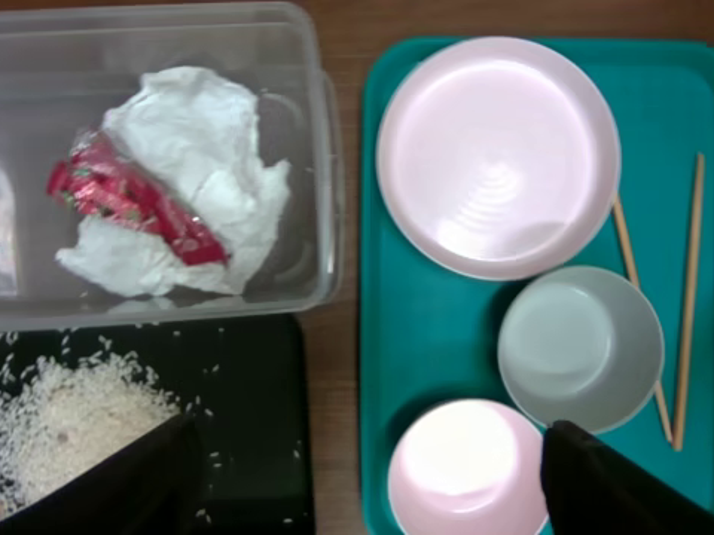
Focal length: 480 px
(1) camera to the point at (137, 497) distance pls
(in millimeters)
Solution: It's roughly 72mm from the lens.
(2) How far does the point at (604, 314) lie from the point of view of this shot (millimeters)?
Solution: I'd estimate 373mm.
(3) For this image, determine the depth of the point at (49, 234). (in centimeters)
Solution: The depth is 39.0cm.
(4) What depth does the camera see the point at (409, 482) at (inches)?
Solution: The point at (409, 482) sits about 14.5in away.
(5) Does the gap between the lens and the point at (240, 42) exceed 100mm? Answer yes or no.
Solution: yes
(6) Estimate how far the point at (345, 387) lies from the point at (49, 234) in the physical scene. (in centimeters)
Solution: Just about 26.4cm.
